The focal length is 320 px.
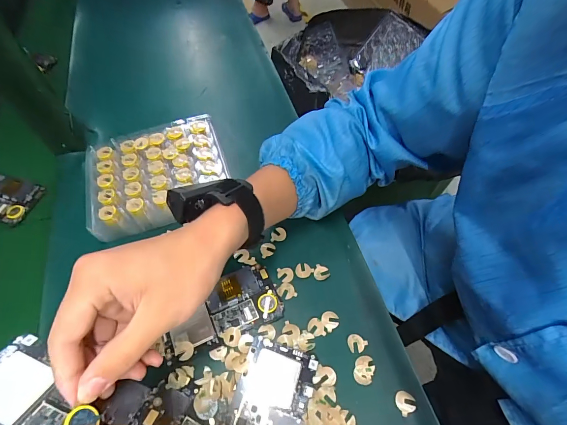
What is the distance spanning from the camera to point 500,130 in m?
0.237

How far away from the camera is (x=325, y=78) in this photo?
74.2 cm

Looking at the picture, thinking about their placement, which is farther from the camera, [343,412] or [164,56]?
[164,56]

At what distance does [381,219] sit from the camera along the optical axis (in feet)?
1.806

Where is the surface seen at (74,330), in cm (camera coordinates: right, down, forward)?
(-13.1, 7.4, 19.5)

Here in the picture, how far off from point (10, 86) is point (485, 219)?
523mm

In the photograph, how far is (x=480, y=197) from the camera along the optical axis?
292mm

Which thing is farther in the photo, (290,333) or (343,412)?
(290,333)

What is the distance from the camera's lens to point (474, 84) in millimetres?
243

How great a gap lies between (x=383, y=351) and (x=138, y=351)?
8.85 inches

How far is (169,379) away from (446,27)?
39.7 cm

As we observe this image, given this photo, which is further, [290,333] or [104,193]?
[104,193]

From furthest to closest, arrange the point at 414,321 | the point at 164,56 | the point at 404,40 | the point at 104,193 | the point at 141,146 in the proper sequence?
the point at 404,40, the point at 164,56, the point at 414,321, the point at 141,146, the point at 104,193

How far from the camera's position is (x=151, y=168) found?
1.314 ft

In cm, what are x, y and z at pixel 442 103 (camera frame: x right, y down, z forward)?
(13.2, -9.1, 27.1)

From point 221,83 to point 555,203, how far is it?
1.689 ft

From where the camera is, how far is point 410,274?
1.652 feet

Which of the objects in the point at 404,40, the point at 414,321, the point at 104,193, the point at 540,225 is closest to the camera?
the point at 540,225

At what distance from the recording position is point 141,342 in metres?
0.207

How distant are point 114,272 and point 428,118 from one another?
28.0 cm

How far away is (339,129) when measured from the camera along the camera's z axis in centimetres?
35.0

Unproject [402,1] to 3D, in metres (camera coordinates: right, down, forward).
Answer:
(0.635, -1.130, 1.739)

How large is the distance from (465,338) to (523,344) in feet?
0.566
